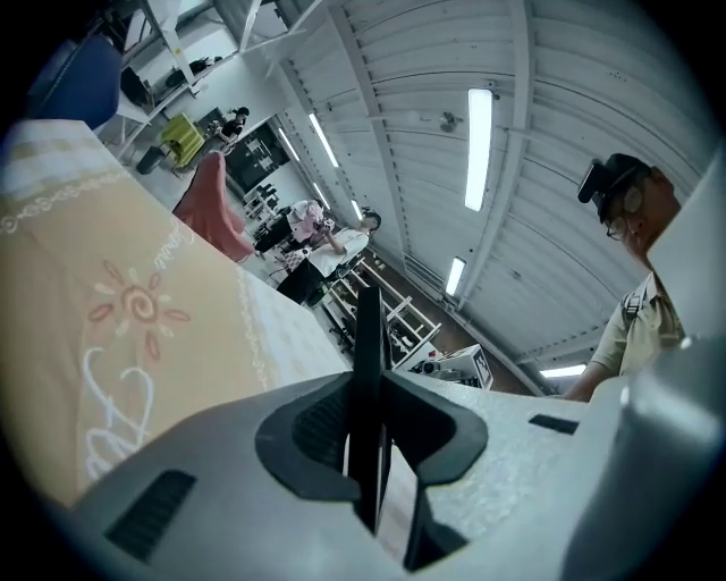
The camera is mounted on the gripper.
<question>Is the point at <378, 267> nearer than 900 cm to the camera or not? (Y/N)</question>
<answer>Y</answer>
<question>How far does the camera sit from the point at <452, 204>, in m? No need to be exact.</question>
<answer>2.28 m</answer>
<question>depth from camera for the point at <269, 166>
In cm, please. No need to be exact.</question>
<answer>489 cm</answer>
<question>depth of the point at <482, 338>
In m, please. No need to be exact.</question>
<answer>3.52 m</answer>
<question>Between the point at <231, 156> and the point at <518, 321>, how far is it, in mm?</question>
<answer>9281 mm</answer>
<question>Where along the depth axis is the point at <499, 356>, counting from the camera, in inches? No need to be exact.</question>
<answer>129 in</answer>
